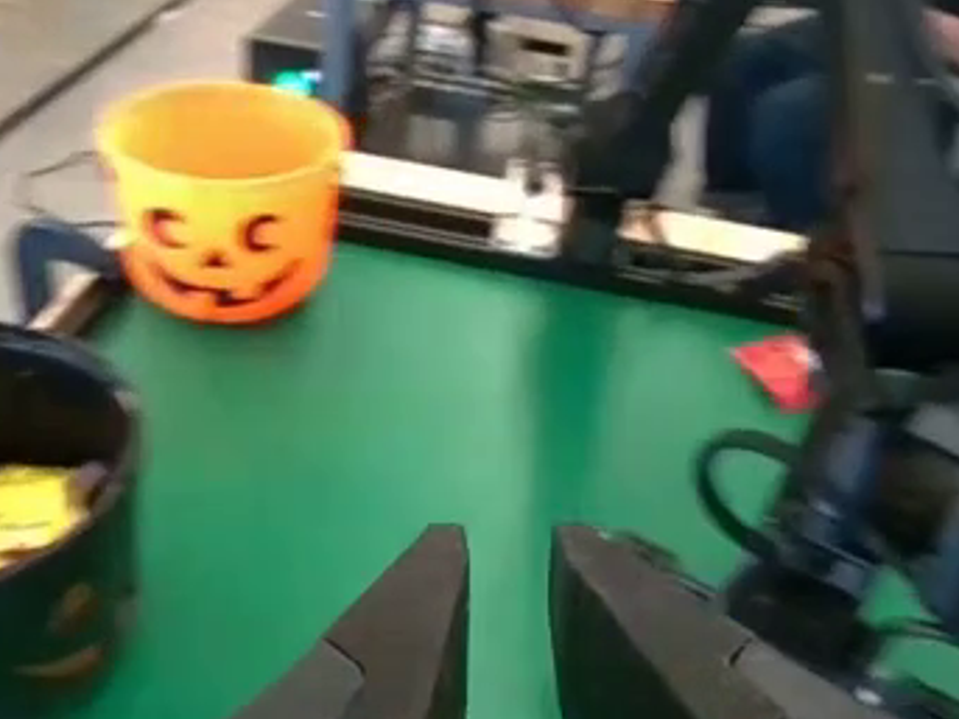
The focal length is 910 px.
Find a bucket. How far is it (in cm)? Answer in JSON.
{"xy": [219, 149], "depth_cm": 72.9}
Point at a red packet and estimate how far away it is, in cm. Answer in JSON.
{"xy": [778, 359], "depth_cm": 72.3}
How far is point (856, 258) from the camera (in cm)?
37.1
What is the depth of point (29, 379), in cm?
46.5
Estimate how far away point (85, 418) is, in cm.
46.8
